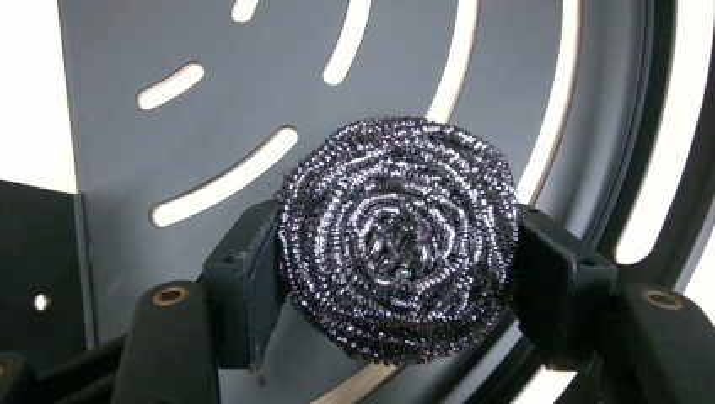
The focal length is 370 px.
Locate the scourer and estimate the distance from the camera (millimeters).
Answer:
(397, 239), 80 millimeters

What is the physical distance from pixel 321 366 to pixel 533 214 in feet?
0.268

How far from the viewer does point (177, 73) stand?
13.1cm

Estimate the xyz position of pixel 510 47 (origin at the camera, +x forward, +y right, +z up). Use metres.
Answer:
(0.138, 0.058, 0.059)

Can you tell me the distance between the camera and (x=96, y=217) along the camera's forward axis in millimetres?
123

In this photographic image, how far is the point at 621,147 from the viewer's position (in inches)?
5.31

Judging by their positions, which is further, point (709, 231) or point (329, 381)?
point (329, 381)

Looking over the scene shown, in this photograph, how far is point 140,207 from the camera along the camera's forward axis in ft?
0.407

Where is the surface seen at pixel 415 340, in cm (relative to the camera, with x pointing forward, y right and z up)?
(8.0, 1.3, -3.0)

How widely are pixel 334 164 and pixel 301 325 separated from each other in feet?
0.213

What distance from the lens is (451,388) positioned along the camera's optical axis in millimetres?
122

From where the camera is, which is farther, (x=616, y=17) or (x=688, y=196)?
(x=616, y=17)

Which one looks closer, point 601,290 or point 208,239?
point 601,290

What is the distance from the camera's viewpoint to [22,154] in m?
0.124

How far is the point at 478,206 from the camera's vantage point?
8.1cm

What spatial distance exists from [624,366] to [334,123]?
104 mm

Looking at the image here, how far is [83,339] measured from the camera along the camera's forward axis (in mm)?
115

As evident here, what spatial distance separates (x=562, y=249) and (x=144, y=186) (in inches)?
4.98
